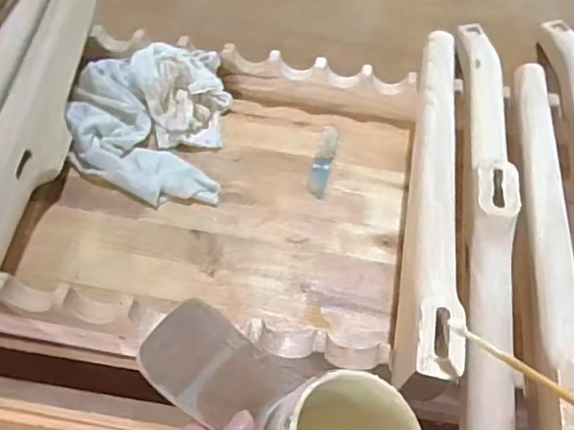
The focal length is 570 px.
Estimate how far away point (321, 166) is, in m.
0.599
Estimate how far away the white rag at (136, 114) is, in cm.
58.4
